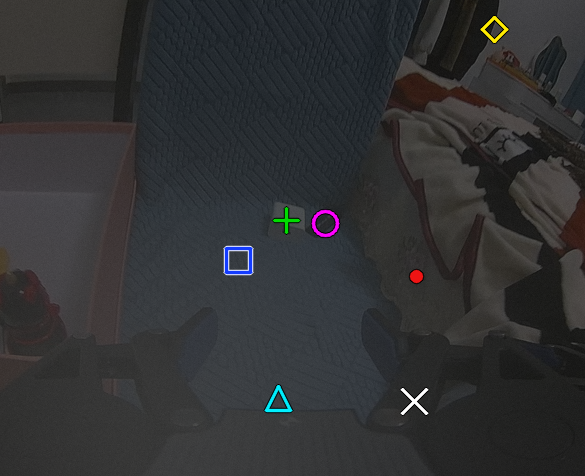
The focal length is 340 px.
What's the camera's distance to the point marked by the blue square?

Close to 45.7 centimetres.

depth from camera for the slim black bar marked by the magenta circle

About 56.6 centimetres from the camera.

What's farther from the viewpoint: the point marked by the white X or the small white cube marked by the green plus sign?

The small white cube marked by the green plus sign, by depth.

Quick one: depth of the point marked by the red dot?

I'd estimate 43.9 centimetres.

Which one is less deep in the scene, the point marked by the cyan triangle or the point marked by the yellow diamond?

The point marked by the cyan triangle is closer.

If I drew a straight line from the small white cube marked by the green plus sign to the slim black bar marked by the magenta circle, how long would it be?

8.3 centimetres or so.

